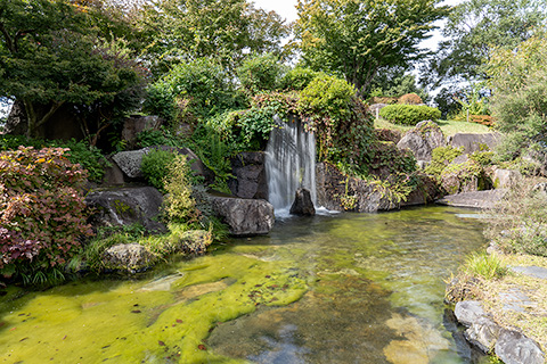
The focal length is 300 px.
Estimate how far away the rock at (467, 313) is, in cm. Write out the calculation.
Edge pixels: (453, 313), (485, 313)
Actual size ≈ 35.0 cm
Apparent size = 485 − 453 = 32 px
Distance from the camera = focal length × actual size / apparent size = 300 × 35.0 / 32 = 328.1 cm
